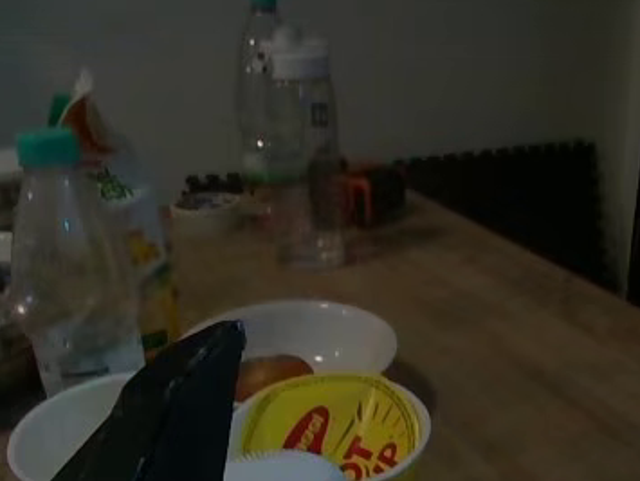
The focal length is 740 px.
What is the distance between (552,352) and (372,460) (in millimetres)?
301

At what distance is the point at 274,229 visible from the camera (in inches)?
31.24

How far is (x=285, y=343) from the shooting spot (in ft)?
1.869

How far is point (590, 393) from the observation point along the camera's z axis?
514 mm

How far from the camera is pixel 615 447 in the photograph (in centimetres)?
45.1

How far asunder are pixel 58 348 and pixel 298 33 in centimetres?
41.7

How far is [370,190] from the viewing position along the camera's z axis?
2.911 ft

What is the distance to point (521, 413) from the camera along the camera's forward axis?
1.637 ft

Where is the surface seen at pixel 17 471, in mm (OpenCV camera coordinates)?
(-122, 94, 310)

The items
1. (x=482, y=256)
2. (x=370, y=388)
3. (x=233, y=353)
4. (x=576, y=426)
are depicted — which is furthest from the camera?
(x=482, y=256)

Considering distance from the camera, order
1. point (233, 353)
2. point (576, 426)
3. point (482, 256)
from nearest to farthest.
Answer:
point (233, 353) → point (576, 426) → point (482, 256)

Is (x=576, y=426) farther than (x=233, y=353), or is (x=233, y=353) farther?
(x=576, y=426)

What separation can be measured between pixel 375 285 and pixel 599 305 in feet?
0.720

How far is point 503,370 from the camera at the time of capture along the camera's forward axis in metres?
0.558

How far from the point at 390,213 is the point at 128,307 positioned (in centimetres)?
52.2

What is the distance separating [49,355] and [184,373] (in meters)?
0.371

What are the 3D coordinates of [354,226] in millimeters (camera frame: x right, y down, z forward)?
(44, -18, 906)

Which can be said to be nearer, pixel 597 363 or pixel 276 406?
pixel 276 406

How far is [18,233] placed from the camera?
1.379ft

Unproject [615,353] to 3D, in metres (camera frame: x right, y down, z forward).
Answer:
(0.240, 0.092, 0.565)

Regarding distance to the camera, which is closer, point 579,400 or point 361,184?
point 579,400

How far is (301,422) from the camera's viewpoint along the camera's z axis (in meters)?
0.344

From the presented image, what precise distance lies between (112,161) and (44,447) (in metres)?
0.245
